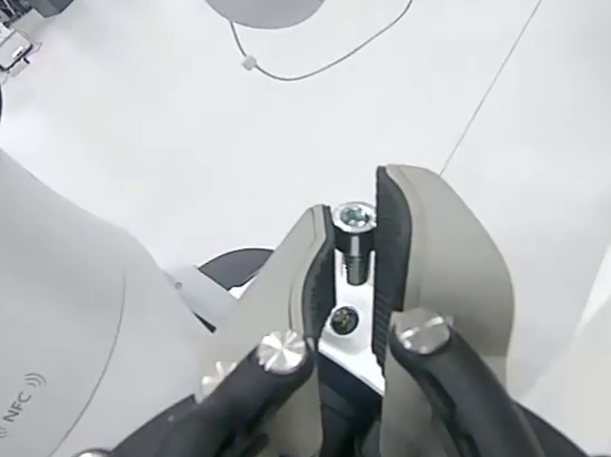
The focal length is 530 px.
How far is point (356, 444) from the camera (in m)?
0.817
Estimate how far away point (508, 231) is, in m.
1.302
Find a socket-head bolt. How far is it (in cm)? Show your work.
Position in the image: (356, 236)
Edge pixels: (352, 201), (360, 285)
Apparent size = √((360 − 352)² + (285 − 201)²) = 84 px
Actual size ≈ 1.8 cm
Depth = focal length × actual size ÷ apparent size = 530 × 1.8 ÷ 84 = 11.4 cm
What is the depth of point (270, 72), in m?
2.337
